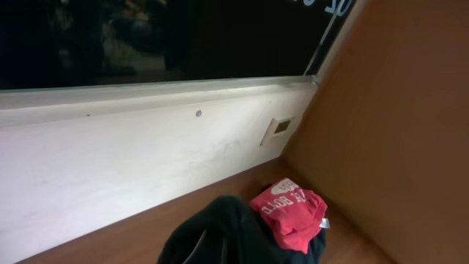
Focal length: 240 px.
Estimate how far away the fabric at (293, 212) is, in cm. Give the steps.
Real size ~ 19.6 cm
Endpoints: (273, 185), (311, 237)
Size in pixels = sqrt((311 - 273)**2 + (237 - 185)**2) = 64 px
Distance from the camera = focal length * real size / size in pixels = 240 * 19.6 / 64 = 73.5 cm
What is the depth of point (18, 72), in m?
0.36
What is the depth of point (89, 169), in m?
0.47
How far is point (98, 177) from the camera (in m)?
0.50
